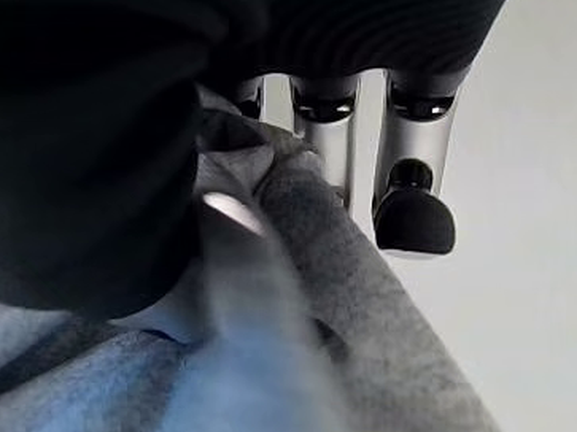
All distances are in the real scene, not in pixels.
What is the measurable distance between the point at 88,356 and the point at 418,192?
90mm

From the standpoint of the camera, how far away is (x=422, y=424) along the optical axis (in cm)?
7.1

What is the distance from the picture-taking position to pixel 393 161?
144mm

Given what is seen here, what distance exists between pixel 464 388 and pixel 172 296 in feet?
0.166

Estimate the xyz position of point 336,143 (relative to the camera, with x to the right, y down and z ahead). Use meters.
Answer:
(0.014, -0.021, 0.147)

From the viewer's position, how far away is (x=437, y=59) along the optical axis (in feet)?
0.327

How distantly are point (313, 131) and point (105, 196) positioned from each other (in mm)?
84

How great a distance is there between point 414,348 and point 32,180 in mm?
60

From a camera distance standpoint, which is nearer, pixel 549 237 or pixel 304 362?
pixel 304 362

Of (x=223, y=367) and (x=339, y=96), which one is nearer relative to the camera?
(x=223, y=367)

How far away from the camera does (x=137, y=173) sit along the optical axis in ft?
0.221

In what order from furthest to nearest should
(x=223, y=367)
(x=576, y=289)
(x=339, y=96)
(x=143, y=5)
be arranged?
(x=576, y=289) → (x=339, y=96) → (x=223, y=367) → (x=143, y=5)

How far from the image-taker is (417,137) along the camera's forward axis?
136 mm

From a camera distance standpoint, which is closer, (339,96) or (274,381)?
(274,381)

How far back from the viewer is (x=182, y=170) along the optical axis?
76mm

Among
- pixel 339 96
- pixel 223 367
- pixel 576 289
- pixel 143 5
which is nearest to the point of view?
pixel 143 5

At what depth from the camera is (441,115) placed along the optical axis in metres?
0.129

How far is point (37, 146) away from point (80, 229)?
1.4 cm

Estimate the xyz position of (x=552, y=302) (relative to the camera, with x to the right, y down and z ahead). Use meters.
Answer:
(0.237, 0.078, 0.439)

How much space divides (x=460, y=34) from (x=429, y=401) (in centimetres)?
6.4

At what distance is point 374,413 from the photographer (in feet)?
0.238

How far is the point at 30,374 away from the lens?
0.290 feet

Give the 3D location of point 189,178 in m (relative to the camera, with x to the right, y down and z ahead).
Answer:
(-0.015, -0.006, 0.080)
